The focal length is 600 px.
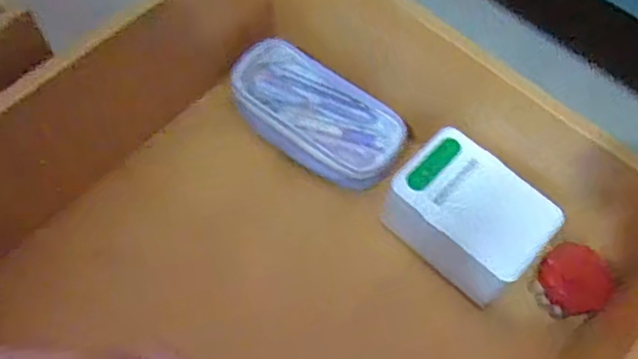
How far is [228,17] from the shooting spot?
0.68m

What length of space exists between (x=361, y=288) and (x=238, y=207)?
178mm

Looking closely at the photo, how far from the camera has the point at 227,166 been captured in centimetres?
72.6

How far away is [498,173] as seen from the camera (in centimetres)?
61.9

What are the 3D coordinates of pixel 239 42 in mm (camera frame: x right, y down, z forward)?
(-91, -158, 695)

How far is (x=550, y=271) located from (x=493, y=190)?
109mm

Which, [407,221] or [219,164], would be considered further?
[219,164]

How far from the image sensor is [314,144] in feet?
2.24

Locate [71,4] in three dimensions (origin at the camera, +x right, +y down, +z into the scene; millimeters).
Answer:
(-327, -232, 798)

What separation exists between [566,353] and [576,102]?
0.38m

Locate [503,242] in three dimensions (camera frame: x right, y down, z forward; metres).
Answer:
(0.183, 0.062, 0.599)

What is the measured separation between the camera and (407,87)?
68.1cm

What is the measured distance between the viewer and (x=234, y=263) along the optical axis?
0.73 meters

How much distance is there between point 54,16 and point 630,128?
2.575ft

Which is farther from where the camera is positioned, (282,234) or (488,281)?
(282,234)

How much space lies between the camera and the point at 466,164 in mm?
622

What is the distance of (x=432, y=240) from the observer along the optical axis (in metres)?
0.62

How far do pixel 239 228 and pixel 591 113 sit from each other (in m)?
0.51

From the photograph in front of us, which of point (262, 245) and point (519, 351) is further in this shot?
point (262, 245)

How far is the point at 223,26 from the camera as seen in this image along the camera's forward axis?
679mm

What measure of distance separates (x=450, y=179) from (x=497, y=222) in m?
0.06
